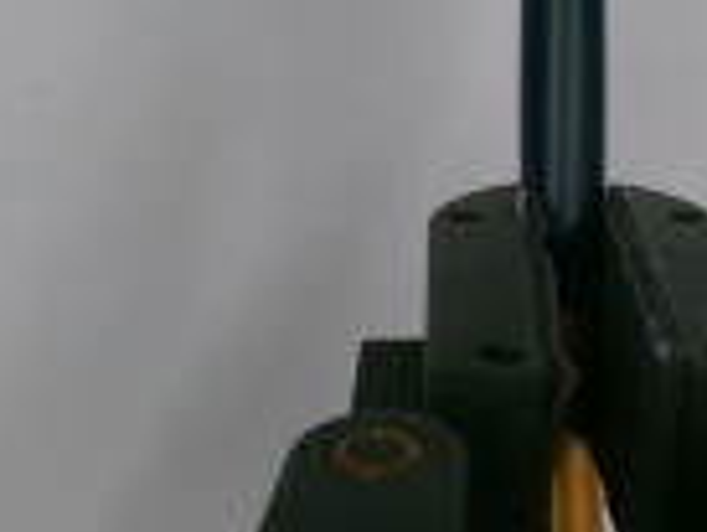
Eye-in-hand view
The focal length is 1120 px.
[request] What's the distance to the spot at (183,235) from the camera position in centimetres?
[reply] 16.6 cm
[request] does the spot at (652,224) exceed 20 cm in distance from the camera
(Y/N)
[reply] N
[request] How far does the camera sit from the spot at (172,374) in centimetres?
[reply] 16.5 cm
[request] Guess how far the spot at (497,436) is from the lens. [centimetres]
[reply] 7.6 cm
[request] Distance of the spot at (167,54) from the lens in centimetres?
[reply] 16.7 cm
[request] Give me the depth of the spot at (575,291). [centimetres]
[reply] 9.2 cm
